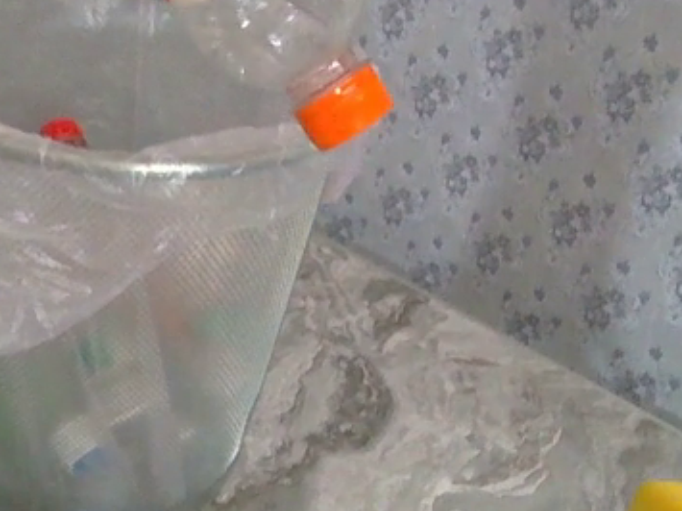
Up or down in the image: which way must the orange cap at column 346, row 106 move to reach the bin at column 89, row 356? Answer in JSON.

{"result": "down"}

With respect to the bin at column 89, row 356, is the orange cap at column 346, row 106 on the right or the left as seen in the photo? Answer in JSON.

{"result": "right"}

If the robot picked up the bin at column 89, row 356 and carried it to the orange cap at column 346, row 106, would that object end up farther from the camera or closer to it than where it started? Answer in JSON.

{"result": "closer"}

